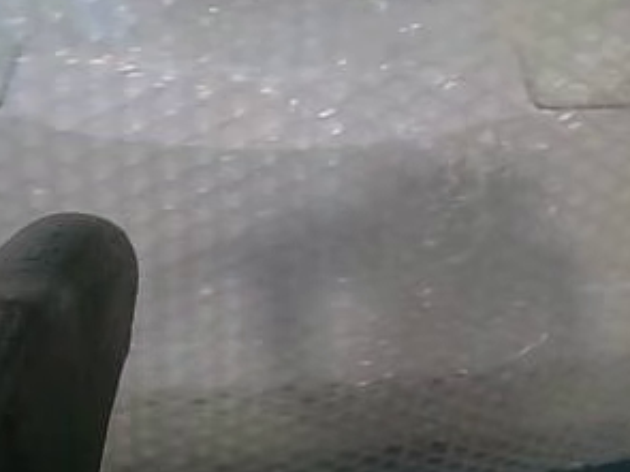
[INFO] pixel (203, 398) depth (from camera): 30 cm
[INFO] pixel (466, 297) depth (from camera): 29 cm
[INFO] pixel (447, 445) depth (from camera): 34 cm
[INFO] pixel (400, 436) depth (from camera): 33 cm
[INFO] pixel (438, 7) depth (from camera): 23 cm
[INFO] pixel (379, 315) depth (from camera): 29 cm
[INFO] distance from camera to pixel (35, 73): 22 cm
